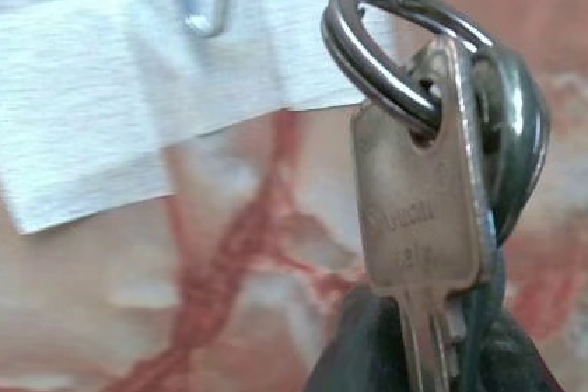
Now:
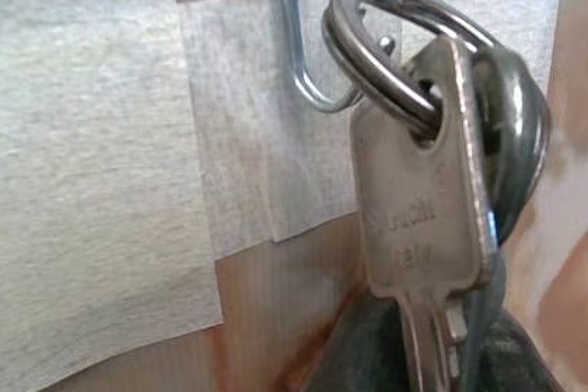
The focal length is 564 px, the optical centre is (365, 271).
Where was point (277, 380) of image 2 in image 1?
[220, 243]
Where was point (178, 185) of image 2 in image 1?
[130, 96]
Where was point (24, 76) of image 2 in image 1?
[32, 30]
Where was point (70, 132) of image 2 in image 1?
[60, 62]
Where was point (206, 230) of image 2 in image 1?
[152, 126]
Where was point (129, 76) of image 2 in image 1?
[91, 28]
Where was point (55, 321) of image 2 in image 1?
[63, 183]
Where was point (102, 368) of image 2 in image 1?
[96, 220]
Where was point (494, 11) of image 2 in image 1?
out of view
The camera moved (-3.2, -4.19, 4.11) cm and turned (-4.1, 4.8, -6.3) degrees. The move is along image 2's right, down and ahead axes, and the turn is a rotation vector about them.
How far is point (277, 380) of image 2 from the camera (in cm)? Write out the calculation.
In image 1: (220, 243)
Lens distortion: small
Corrected for the turn = (220, 243) rotated by (4.1, -4.8, 6.3) degrees = (174, 182)
Disparity in y = 182 - 380 = -198 px
Pixels from centre = 182 - 271 = -89 px
Depth = (focal length * move down - pixels from centre * move ahead) / disparity = (564 * (-4.19) - (-89) * 4.11) / (-198) = (-2363.16 - (-365.79)) / (-198) = -1997.37 / (-198) = 10.1 cm
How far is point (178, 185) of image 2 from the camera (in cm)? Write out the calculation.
In image 1: (130, 96)
Lens distortion: small
Corrected for the turn = (130, 96) rotated by (4.1, -4.8, 6.3) degrees = (90, 13)
Disparity in y = 13 - 185 = -172 px
Pixels from centre = 13 - 271 = -258 px
Depth = (focal length * move down - pixels from centre * move ahead) / disparity = (564 * (-4.19) - (-258) * 4.11) / (-172) = (-2363.16 - (-1060.38)) / (-172) = -1302.78 / (-172) = 7.6 cm
